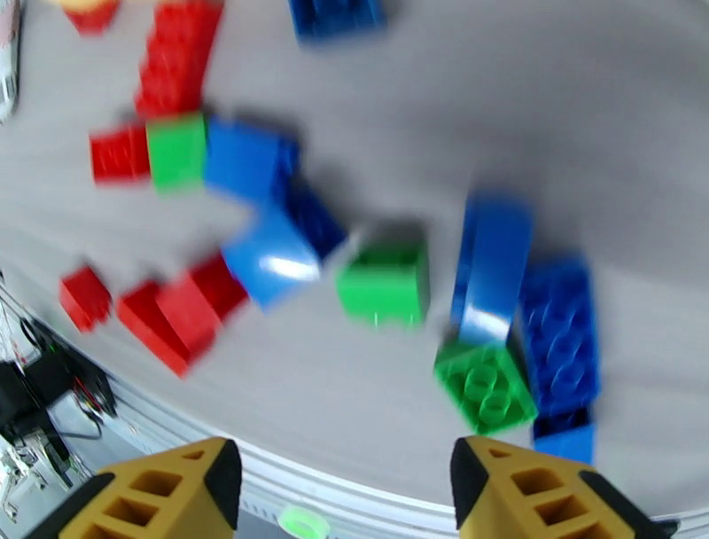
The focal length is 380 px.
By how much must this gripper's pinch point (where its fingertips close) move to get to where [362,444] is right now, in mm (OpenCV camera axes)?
(5, 57, 126)

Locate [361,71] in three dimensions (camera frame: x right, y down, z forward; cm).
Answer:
(0.4, -8.2, 13.5)

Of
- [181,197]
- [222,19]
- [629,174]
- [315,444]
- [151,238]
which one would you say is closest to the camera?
[629,174]

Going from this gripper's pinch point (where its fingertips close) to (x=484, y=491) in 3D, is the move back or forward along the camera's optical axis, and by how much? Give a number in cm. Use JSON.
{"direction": "back", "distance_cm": 2.3}

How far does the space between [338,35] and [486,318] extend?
116 mm

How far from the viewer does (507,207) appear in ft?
0.366

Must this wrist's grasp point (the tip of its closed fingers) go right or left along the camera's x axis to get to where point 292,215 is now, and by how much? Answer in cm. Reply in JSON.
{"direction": "left", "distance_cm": 2.5}

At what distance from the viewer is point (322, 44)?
0.442 ft

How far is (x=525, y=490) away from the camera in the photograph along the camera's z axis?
71 millimetres

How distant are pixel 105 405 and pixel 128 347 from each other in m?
0.131

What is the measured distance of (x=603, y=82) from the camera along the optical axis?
0.338ft

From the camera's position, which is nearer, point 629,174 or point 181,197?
point 629,174

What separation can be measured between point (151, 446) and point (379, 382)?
0.307m

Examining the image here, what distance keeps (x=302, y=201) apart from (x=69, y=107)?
227 mm

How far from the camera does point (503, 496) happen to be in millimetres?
59

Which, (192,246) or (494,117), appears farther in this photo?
(192,246)

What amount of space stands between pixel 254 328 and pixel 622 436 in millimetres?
229

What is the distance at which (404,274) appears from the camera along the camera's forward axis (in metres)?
0.131

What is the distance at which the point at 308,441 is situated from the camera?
0.758 ft

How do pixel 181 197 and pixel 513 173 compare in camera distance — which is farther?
pixel 181 197

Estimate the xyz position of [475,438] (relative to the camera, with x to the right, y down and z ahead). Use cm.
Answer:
(3.2, 4.2, 8.4)

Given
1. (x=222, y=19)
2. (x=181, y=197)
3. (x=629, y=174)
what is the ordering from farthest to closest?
(x=181, y=197) > (x=222, y=19) > (x=629, y=174)

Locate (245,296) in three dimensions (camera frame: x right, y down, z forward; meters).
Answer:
(-0.055, 0.012, 0.191)

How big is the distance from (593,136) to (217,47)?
0.174 metres

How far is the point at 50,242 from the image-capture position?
0.886 ft

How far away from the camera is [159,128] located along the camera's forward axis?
147 millimetres

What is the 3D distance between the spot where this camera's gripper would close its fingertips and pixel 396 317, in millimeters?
65
